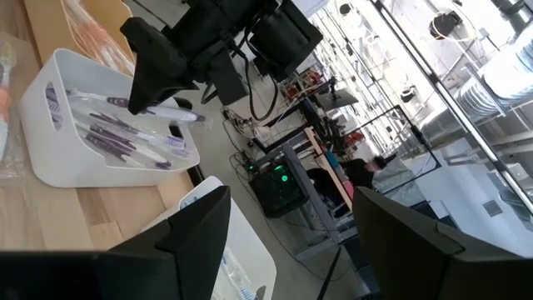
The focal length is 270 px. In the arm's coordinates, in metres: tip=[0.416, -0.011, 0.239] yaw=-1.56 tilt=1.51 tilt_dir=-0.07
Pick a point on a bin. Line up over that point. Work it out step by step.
Bin: pixel (58, 158)
Spot straight below the gripper: below the picture
Gap right in the picture ≈ -0.081 m
Gap up in the picture ≈ 0.146 m
Picture right, in the arm's axes = (cos(yaw), sin(yaw)) = (cos(-1.56), sin(-1.56)) = (0.011, -1.000)
Picture up, in the arm's axes = (-sin(yaw), cos(yaw)) = (1.000, 0.011)
Move = gap right · picture right + gap up · picture up = -0.081 · (0.011, -1.000) + 0.146 · (1.000, 0.011) = (0.145, 0.083) m
Goal = tip + move = (0.416, -0.011) + (0.145, 0.083) = (0.561, 0.072) m
Length of the move = √(0.145² + 0.083²) = 0.167 m
Lined up to begin with (within 0.02 m)? 0.167 ≥ 0.02, so no
